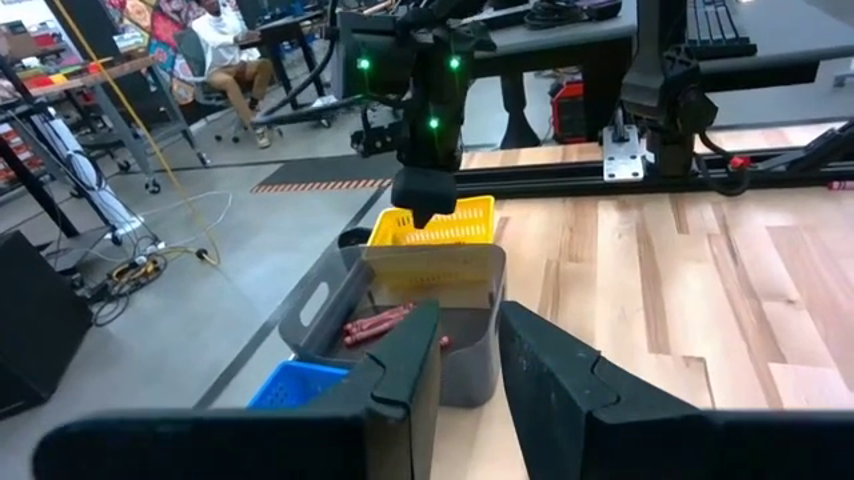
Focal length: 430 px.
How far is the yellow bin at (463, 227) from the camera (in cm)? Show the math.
Physical span ≈ 15.3 cm
Edges: (376, 223), (493, 219)
Span in pixels = √((493 − 376)² + (223 − 219)²) = 117 px
Distance = focal length × physical span / span in pixels = 430 × 15.3 / 117 = 56.2 cm
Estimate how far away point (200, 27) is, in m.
4.026
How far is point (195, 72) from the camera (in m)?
4.229
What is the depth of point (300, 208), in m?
2.844
